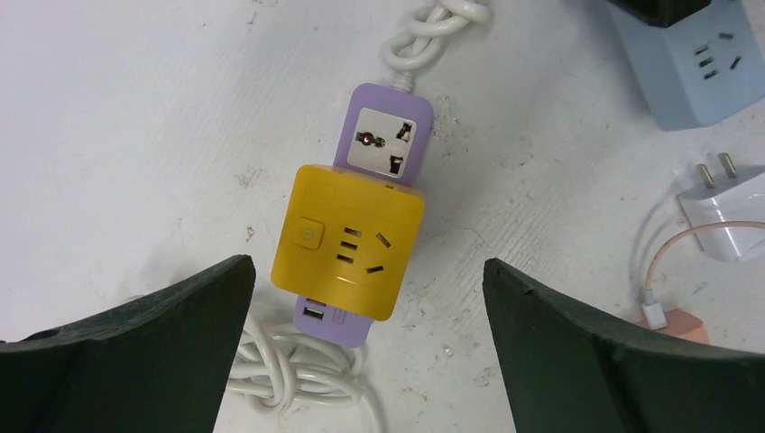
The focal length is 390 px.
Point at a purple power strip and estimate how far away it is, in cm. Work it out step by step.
Pixel: (322, 320)
Edges: (345, 122), (426, 145)
Size in the image = √((426 - 345)² + (145 - 122)²) = 84 px
Physical size ≈ 4.9 cm
Depth = focal length · physical size / size in the image = 390 · 4.9 / 84 = 22.8 cm
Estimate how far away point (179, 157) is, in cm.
27.1
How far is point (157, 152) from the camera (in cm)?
27.2
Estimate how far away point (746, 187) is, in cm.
21.5
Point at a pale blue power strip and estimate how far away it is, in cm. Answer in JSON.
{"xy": [696, 59], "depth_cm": 18.8}
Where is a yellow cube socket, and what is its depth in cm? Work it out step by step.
Pixel: (354, 214)
Edges: (328, 304), (365, 175)
Size in the image = √((365 - 328)² + (304 - 175)²) = 134 px
Physical size ≈ 6.1 cm
Depth = focal length · physical size / size in the image = 390 · 6.1 / 134 = 17.8 cm
